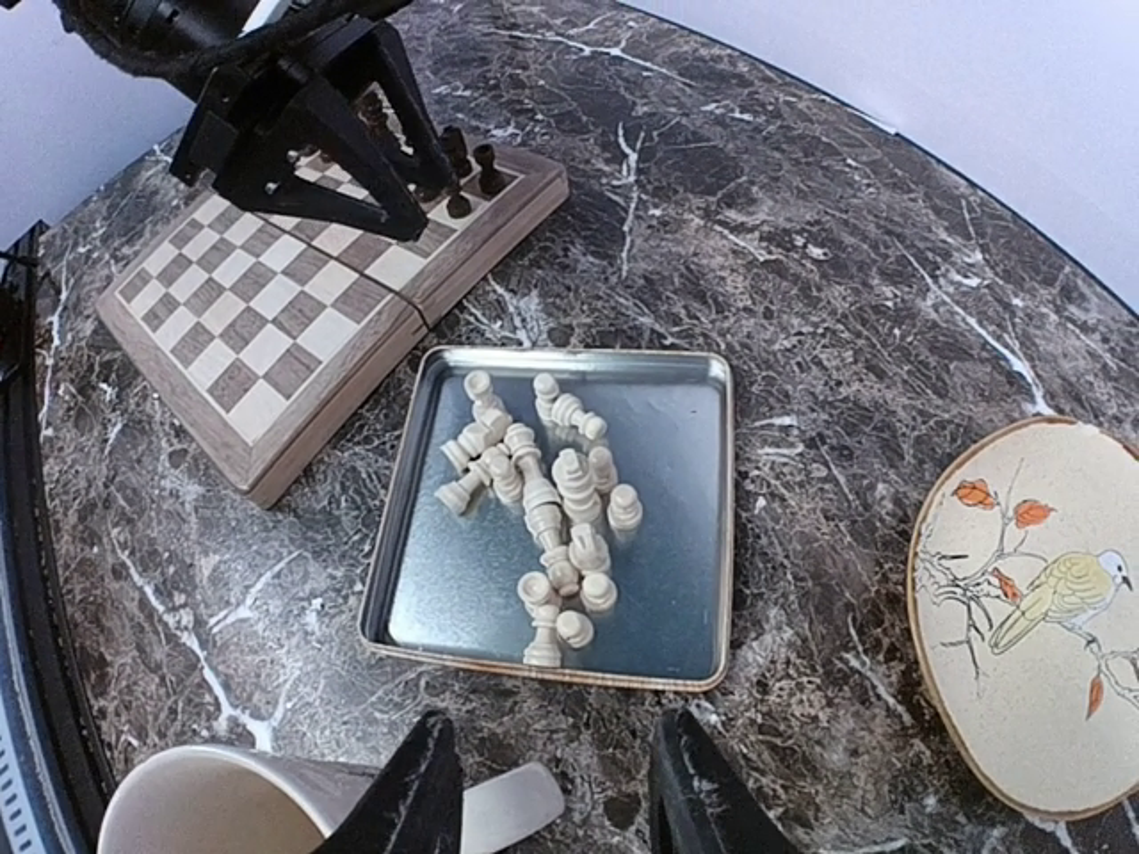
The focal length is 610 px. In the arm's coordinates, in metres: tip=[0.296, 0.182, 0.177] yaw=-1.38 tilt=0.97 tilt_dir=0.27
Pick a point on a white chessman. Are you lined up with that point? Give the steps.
White chessman: at (543, 653)
Where the gripper would land if it went straight down: (602, 742)
Gap right in the picture ≈ -0.022 m
Gap up in the picture ≈ 0.037 m
Picture right, in the arm's axes = (cos(yaw), sin(yaw)) = (cos(-1.38), sin(-1.38)) = (0.190, -0.982)
Picture up, in the arm's axes = (-sin(yaw), cos(yaw)) = (0.982, 0.190)
Move = gap right × picture right + gap up × picture up = -0.022 × (0.190, -0.982) + 0.037 × (0.982, 0.190) = (0.032, 0.029) m
Goal = tip + move = (0.296, 0.182) + (0.032, 0.029) = (0.328, 0.211) m
Distance to move = √(0.032² + 0.029²) = 0.043 m
Lined up (within 0.02 m)? 0.043 ≥ 0.02, so no
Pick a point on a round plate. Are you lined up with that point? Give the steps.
Round plate: at (1022, 579)
Where the gripper would land if it went straight down: (602, 742)
Gap right in the picture ≈ 0.210 m
Gap up in the picture ≈ 0.049 m
Picture right, in the arm's axes = (cos(yaw), sin(yaw)) = (cos(-1.38), sin(-1.38)) = (0.190, -0.982)
Picture up, in the arm's axes = (-sin(yaw), cos(yaw)) = (0.982, 0.190)
Move = gap right × picture right + gap up × picture up = 0.210 × (0.190, -0.982) + 0.049 × (0.982, 0.190) = (0.088, -0.197) m
Goal = tip + move = (0.296, 0.182) + (0.088, -0.197) = (0.384, -0.015) m
Distance to move = √(0.088² + (-0.197)²) = 0.216 m
Lined up (within 0.02 m)? 0.216 ≥ 0.02, so no
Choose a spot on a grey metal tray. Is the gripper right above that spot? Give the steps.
Grey metal tray: at (440, 600)
Where the gripper would land if it went straight down: (602, 742)
Gap right in the picture ≈ -0.075 m
Gap up in the picture ≈ 0.066 m
Picture right, in the arm's axes = (cos(yaw), sin(yaw)) = (cos(-1.38), sin(-1.38)) = (0.190, -0.982)
Picture up, in the arm's axes = (-sin(yaw), cos(yaw)) = (0.982, 0.190)
Move = gap right × picture right + gap up × picture up = -0.075 × (0.190, -0.982) + 0.066 × (0.982, 0.190) = (0.051, 0.086) m
Goal = tip + move = (0.296, 0.182) + (0.051, 0.086) = (0.347, 0.268) m
Distance to move = √(0.051² + 0.086²) = 0.100 m
Lined up (within 0.02 m)? 0.100 ≥ 0.02, so no
